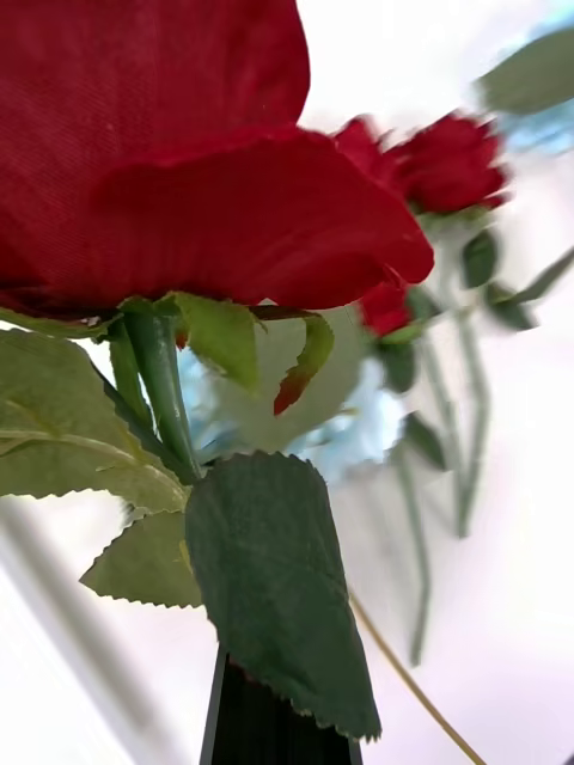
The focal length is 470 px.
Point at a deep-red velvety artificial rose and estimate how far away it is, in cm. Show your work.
Location: (453, 163)
Opposite edges: (400, 170), (496, 157)
Apparent size = sqrt((496 - 400)**2 + (170 - 157)**2) = 97 px
Real size ~ 6.6 cm
Distance from the camera = focal length * real size / apparent size = 470 * 6.6 / 97 = 32.0 cm
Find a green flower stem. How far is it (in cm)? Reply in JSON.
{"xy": [405, 476], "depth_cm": 35.6}
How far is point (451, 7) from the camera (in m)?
0.395
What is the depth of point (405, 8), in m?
0.384
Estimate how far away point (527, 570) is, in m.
0.376
